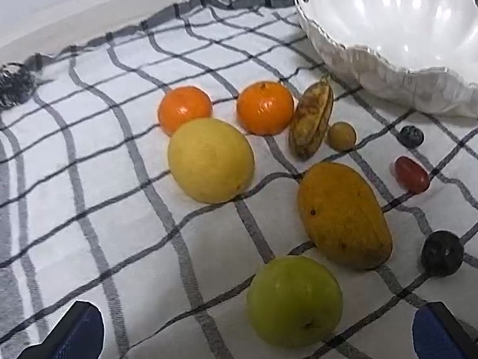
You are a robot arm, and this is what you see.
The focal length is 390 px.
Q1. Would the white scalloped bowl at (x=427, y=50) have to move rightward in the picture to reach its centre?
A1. no

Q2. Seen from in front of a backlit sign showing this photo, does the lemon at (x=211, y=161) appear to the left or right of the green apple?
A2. left

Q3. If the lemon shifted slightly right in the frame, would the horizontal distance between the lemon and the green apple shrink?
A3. yes

